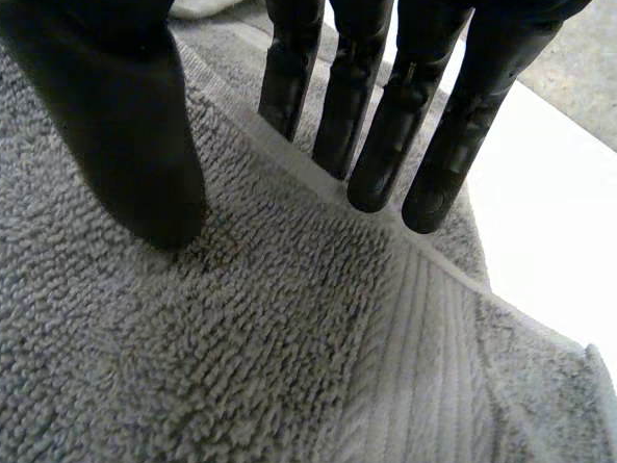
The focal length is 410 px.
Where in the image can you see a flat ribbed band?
(427,371)

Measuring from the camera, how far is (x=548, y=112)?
0.485m

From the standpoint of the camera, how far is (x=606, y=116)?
498 millimetres

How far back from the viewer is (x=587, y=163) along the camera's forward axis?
0.391 m

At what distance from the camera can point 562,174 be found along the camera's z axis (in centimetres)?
34.0

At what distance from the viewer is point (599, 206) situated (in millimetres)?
322

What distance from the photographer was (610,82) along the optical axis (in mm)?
494

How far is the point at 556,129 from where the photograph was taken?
0.438m

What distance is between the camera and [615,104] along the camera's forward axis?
490mm
